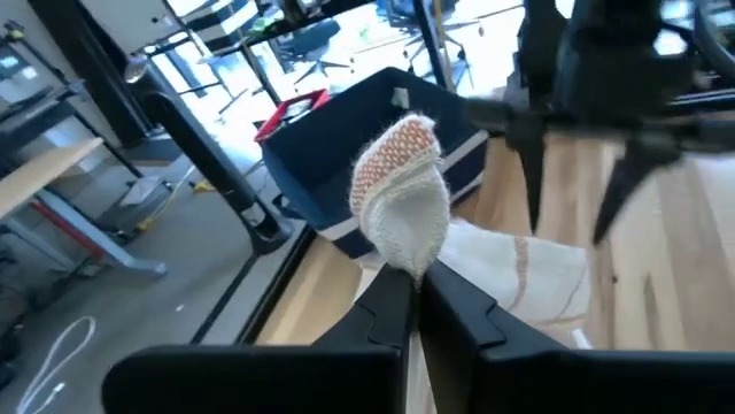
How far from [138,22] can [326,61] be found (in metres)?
1.87

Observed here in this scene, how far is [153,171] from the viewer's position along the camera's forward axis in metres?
3.82

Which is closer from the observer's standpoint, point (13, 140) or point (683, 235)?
point (683, 235)

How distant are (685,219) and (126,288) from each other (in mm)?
2848

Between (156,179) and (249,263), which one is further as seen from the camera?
(156,179)

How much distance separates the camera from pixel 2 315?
103.68 inches

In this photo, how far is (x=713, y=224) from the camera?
0.40 meters

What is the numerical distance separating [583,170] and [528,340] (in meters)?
0.56

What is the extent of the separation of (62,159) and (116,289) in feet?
3.01

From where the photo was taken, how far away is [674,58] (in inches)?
7.52

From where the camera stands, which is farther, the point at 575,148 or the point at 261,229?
the point at 261,229

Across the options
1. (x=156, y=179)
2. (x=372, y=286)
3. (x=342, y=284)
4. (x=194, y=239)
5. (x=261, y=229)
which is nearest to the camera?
(x=372, y=286)

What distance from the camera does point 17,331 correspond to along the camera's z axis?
8.373 feet

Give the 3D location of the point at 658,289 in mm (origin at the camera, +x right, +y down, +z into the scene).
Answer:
(292, 80, 373)

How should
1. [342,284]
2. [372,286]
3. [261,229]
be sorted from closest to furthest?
[372,286] → [342,284] → [261,229]

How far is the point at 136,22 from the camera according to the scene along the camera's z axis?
357.4 cm

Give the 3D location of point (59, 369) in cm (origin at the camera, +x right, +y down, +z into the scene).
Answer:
(-174.1, 88.7, 205.5)

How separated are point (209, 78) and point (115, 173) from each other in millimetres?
1465

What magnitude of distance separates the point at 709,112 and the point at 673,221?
0.714 feet

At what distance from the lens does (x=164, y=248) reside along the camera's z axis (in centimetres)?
261.6

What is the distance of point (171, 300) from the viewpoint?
212.6 centimetres

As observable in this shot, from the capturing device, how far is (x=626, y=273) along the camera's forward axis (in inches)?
15.68

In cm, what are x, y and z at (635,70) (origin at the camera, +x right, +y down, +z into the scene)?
(14.5, -7.7, 20.1)
